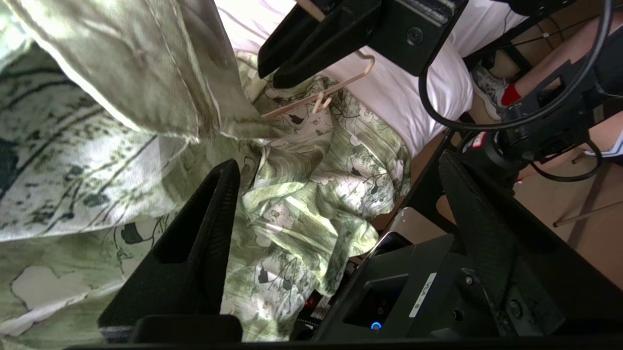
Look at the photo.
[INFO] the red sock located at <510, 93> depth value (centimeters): 130.7
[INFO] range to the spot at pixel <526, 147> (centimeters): 43.1
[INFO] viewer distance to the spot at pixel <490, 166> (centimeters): 48.6
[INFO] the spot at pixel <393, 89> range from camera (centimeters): 55.0
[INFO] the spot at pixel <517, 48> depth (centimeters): 143.2
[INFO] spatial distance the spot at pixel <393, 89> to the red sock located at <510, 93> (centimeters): 105.3
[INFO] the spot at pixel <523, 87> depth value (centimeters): 125.5
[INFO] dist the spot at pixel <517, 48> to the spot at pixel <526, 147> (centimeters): 132.8
